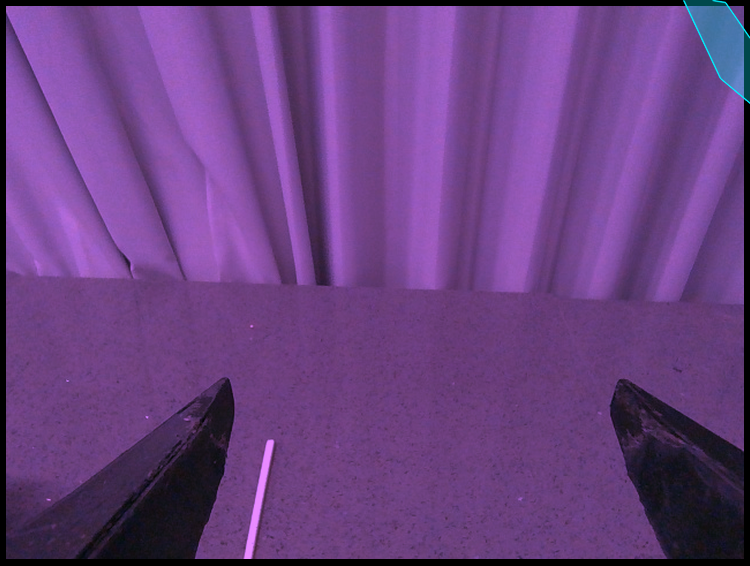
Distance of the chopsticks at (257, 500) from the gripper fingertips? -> About 34.6 cm
